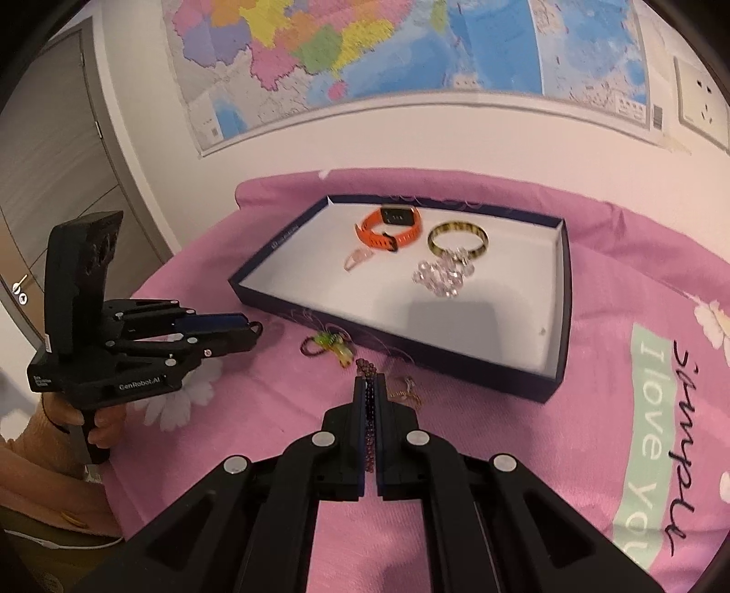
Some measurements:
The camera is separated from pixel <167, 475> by 15.3 cm.
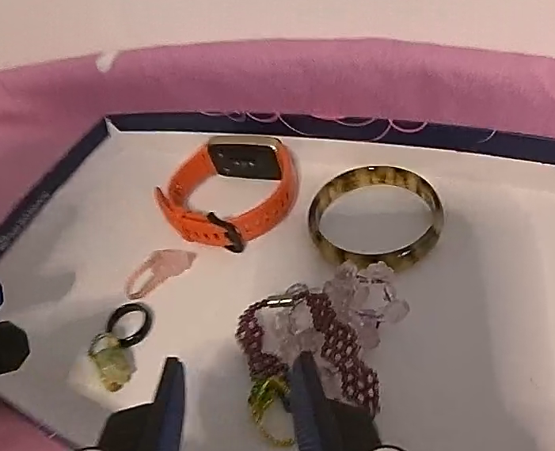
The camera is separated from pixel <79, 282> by 23.6 cm.
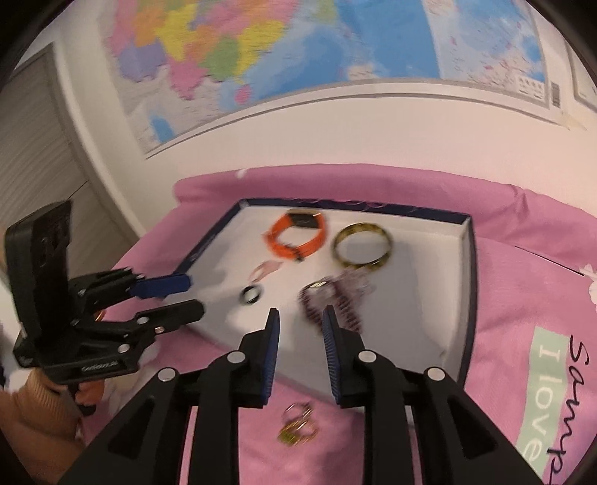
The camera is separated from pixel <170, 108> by 36.1 cm.
